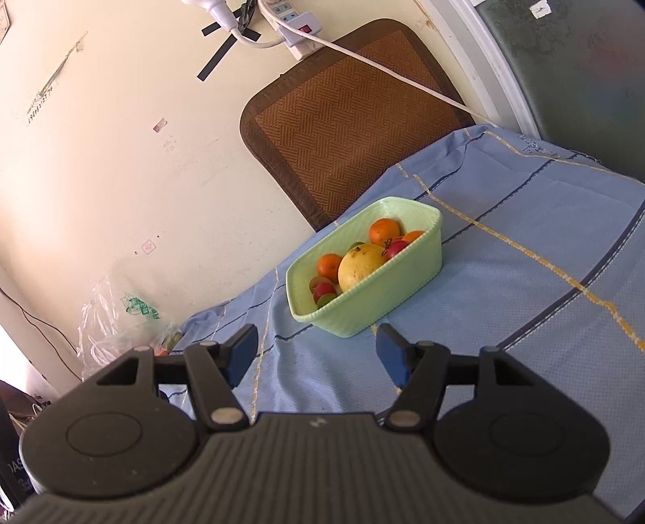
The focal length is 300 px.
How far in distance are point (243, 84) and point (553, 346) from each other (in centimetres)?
59.1

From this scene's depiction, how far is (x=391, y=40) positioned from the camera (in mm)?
437

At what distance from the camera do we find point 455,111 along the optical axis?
0.498 metres

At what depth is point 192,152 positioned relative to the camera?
1.751ft

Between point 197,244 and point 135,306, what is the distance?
239 mm

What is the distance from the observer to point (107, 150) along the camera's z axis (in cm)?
51.4

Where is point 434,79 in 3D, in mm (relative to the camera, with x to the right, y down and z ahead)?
(229, -348, 472)

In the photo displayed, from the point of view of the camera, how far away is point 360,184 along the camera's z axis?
553mm

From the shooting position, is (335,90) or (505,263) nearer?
(505,263)

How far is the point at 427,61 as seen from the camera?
0.459 metres

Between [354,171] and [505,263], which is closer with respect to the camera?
[505,263]

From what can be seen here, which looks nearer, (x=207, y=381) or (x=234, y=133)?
(x=207, y=381)

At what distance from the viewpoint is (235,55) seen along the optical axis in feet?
1.507

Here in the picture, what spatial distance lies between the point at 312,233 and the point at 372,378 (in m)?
0.408

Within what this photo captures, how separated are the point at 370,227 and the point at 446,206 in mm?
113

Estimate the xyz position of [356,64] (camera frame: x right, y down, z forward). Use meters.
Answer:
(0.072, -0.349, 0.454)

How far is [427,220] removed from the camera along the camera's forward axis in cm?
30.7
